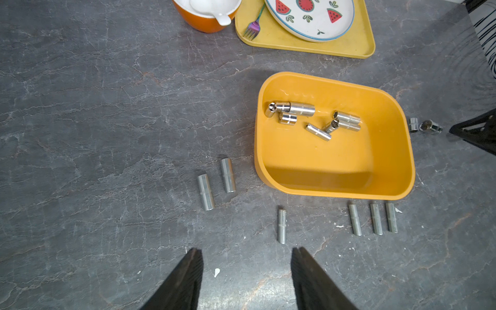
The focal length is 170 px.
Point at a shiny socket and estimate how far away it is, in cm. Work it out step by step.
Position in the image: (321, 133)
Opposite edges: (306, 125), (330, 139)
Apparent size = √((330 - 306)² + (139 - 125)²) = 28 px
Real size ≈ 4.8 cm
Distance from the camera = focal length × real size / apparent size = 170 × 4.8 / 28 = 29.1 cm
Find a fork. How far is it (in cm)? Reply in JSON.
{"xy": [252, 31], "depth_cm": 32.8}
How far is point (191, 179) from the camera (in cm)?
25.7
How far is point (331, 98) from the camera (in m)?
0.299
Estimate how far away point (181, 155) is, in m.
0.262
